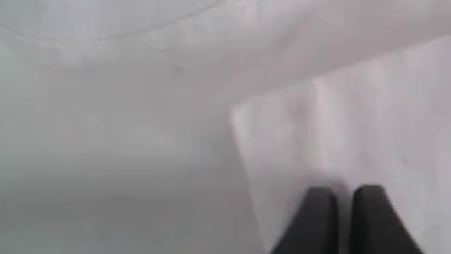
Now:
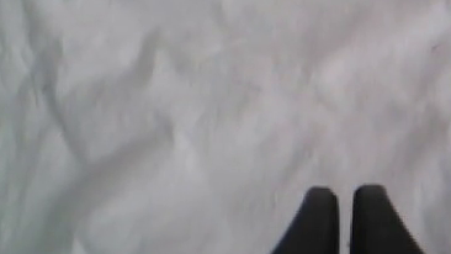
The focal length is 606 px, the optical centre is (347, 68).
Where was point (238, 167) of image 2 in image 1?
out of view
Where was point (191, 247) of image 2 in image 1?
out of view
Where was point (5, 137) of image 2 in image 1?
out of view
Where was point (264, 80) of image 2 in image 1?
out of view
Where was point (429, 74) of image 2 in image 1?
out of view
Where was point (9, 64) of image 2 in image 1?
out of view
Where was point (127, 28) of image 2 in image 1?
out of view
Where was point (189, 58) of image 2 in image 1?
out of view
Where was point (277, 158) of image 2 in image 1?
out of view
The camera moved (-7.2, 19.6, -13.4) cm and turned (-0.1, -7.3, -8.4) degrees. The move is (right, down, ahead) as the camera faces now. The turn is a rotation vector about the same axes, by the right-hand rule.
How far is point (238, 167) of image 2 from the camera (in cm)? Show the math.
Same point in image 1: out of view, so can't triangulate
Estimated depth ≈ 26.5 cm
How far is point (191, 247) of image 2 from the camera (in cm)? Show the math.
Same point in image 1: out of view, so can't triangulate
Estimated depth ≈ 26.2 cm
